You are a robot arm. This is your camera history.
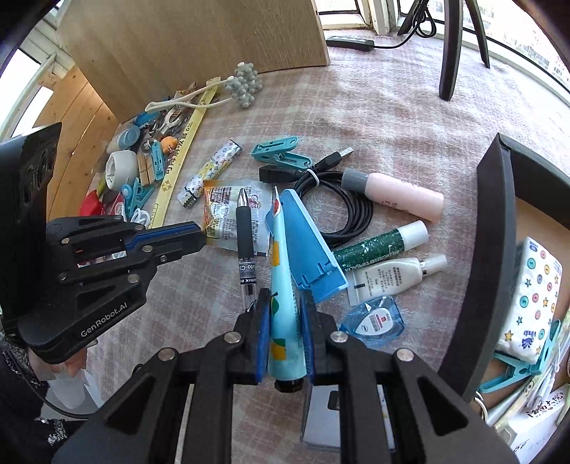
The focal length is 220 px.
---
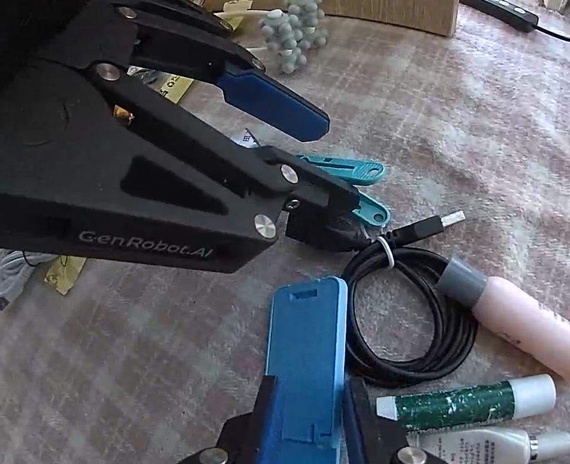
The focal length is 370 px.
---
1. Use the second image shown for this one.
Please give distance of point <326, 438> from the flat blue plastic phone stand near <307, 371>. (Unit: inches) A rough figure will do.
1 inch
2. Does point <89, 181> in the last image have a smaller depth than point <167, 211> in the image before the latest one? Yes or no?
yes
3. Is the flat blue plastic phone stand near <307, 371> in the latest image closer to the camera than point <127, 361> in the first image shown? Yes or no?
yes
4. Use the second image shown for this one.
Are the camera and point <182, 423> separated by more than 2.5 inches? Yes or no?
yes
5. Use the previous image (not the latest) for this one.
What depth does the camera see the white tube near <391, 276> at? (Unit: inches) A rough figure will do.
5 inches
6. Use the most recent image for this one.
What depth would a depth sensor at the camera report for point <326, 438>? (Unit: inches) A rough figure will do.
4 inches
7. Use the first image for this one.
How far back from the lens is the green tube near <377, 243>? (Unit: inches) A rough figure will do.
5 inches
